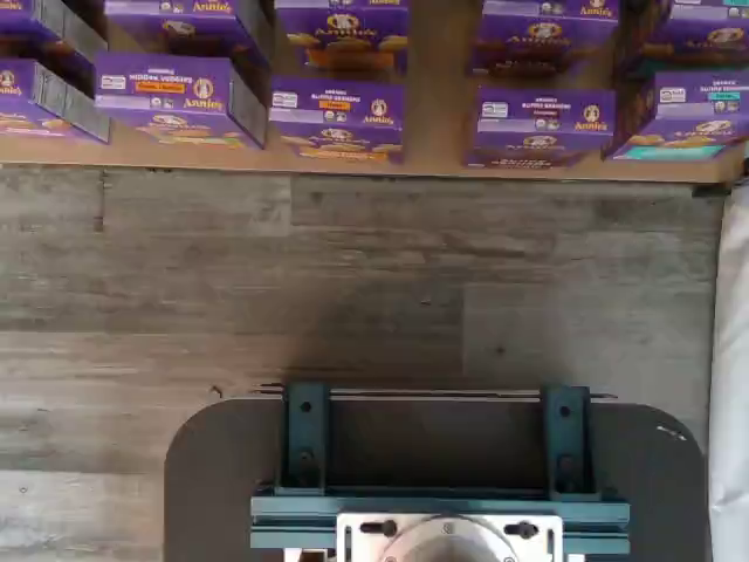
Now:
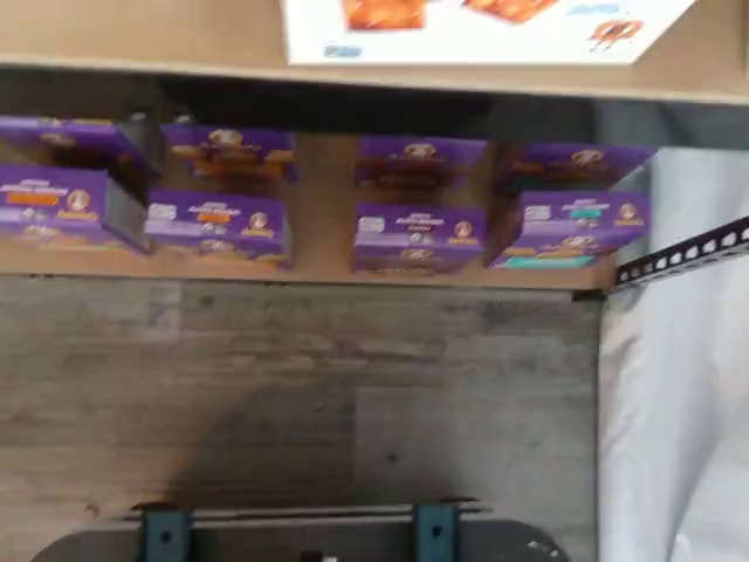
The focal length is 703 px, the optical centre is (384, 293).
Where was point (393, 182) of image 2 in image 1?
[510, 68]
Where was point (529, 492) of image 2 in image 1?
[637, 388]
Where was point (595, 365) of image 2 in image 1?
[714, 263]
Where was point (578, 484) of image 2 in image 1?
[689, 381]
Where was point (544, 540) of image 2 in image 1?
[672, 425]
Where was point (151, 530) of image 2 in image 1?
[293, 401]
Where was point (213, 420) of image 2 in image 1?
[325, 312]
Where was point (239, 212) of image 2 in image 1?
[359, 100]
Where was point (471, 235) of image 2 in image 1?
[599, 121]
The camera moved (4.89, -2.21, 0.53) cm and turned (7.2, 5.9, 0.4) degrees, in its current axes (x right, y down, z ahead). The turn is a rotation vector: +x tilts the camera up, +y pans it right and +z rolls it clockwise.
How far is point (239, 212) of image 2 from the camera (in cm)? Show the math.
Match in image 1: (359, 100)
Lens distortion: small
With the camera's turn undone = (359, 100) rotated by (-7.2, -5.9, -0.4) degrees = (286, 192)
Shift in x = 286 - 239 = 47 px
Pixels from centre = 286 - 384 = -98 px
Depth = (focal length * move right - pixels from centre * move ahead) / shift = (703 * 4.89 - (-98) * 0.53) / 47 = (3437.67 - (-51.94)) / 47 = 3489.61 / 47 = 74.2 cm
